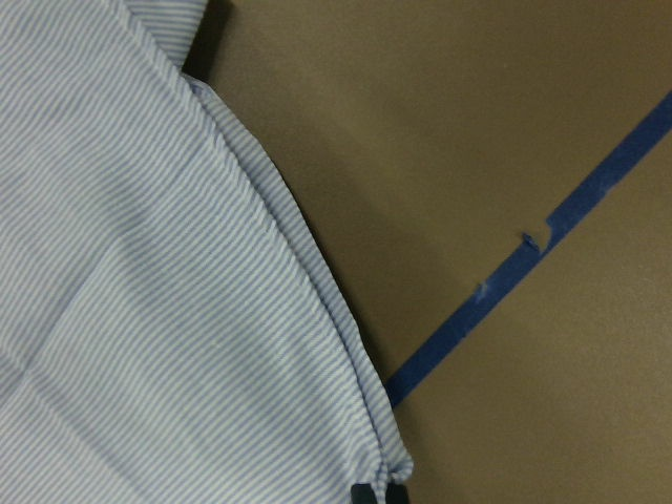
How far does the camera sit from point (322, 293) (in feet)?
0.60

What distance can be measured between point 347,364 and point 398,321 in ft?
0.10

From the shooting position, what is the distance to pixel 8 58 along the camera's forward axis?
0.636 ft

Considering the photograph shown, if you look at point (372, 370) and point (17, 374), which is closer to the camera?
point (372, 370)

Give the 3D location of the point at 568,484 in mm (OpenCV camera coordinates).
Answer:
(91, 92, 190)

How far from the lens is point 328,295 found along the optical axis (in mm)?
183

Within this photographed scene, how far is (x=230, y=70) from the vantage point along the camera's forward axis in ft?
0.63

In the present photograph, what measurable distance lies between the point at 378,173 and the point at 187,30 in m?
0.09

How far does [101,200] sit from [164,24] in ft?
0.24

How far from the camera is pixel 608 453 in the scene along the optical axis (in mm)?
188

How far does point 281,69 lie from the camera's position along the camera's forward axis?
0.19 metres

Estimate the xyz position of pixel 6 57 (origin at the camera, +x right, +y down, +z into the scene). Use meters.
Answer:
(-0.133, -0.078, 0.194)

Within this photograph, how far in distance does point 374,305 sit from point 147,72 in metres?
0.13

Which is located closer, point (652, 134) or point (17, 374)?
point (652, 134)

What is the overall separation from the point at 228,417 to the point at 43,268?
3.80 inches

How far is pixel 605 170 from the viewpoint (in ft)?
0.59

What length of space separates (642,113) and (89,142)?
8.27 inches

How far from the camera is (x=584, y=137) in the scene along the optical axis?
0.18m

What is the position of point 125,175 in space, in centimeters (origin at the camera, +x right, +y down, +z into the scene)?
(-8.2, -2.9, 18.7)

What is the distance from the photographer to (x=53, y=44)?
7.59 inches
